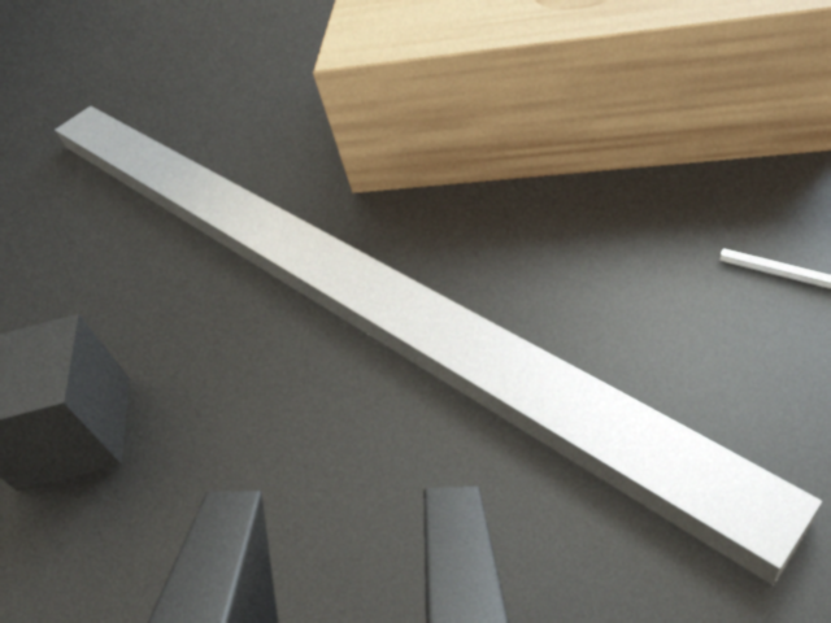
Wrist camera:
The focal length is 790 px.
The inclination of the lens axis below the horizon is 48°.
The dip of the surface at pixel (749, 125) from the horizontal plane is 90°.
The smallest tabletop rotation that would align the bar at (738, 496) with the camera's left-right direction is 42°.
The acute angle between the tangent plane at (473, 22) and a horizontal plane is 0°.
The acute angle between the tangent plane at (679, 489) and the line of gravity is 90°.
